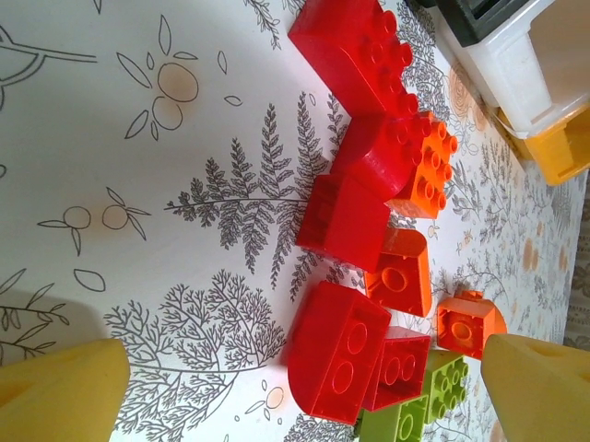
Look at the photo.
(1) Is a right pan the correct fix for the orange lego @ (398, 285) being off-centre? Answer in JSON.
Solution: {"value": "yes"}
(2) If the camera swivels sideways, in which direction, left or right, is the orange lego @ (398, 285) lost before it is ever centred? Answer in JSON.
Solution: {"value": "left"}
